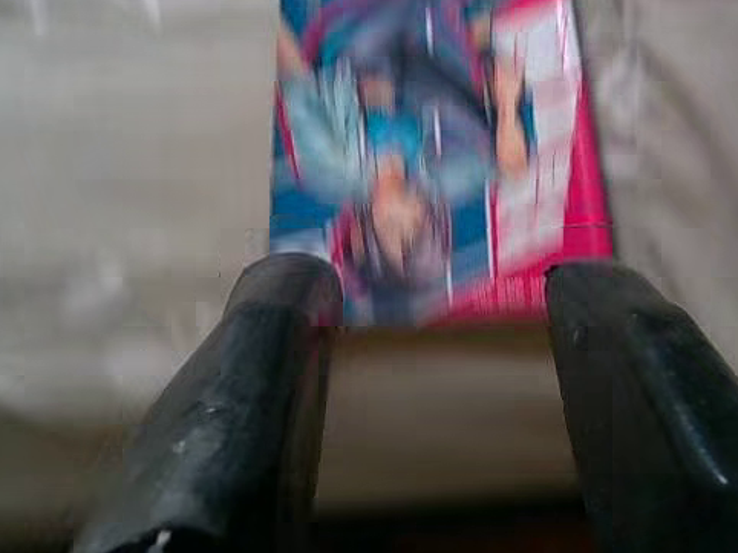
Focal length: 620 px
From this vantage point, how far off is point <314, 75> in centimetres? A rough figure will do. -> Close to 29 cm.
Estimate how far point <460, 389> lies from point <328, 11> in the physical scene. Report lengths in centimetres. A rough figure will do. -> 19 cm
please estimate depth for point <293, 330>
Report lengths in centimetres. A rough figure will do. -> It's roughly 7 cm from the lens.
